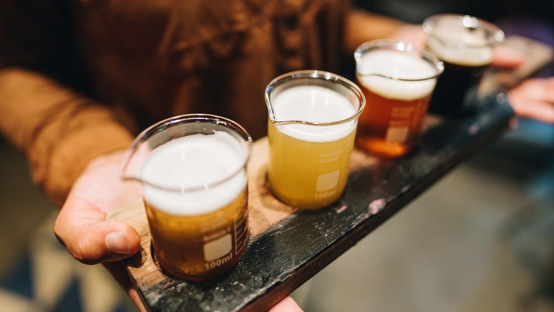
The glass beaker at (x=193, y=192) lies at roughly 7.1 inches from the camera.
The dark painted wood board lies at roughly 9.0 inches from the camera.
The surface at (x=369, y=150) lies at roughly 11.4 inches from the camera.
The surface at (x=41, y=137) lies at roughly 11.5 inches from the camera.
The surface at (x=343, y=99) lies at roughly 9.7 inches from the camera.
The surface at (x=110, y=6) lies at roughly 11.0 inches from the camera.
